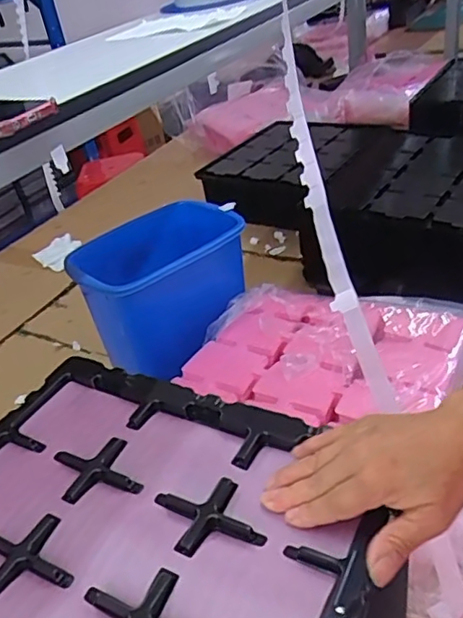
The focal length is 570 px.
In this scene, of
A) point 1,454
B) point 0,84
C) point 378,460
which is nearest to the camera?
point 378,460

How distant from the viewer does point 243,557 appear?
37.6 centimetres

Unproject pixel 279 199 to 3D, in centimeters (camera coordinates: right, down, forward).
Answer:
(10.7, -24.7, 128.5)

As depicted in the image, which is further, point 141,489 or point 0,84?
point 0,84

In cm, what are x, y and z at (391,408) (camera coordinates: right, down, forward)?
(14.9, 9.2, 53.5)

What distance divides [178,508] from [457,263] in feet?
2.268

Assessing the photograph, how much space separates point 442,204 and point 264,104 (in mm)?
909

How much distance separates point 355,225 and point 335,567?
0.635 metres

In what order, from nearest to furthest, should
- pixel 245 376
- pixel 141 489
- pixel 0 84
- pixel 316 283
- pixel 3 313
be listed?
pixel 141 489, pixel 245 376, pixel 0 84, pixel 316 283, pixel 3 313

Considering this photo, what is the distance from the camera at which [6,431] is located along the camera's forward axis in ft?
1.616

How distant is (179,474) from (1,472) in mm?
153

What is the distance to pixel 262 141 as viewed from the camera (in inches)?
57.03

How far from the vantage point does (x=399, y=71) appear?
5.910ft

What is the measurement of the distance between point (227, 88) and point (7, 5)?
1315 millimetres

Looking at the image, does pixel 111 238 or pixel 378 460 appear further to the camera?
pixel 111 238

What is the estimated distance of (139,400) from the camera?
50.8 cm

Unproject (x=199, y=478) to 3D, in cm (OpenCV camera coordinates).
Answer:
(-2.4, 12.9, 43.3)

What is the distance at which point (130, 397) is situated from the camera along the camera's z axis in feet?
1.692

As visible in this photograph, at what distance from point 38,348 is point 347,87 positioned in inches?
48.76

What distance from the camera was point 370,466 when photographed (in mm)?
357

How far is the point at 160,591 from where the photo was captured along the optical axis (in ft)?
1.177

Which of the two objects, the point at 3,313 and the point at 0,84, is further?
the point at 3,313

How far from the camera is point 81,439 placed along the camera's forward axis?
483 mm
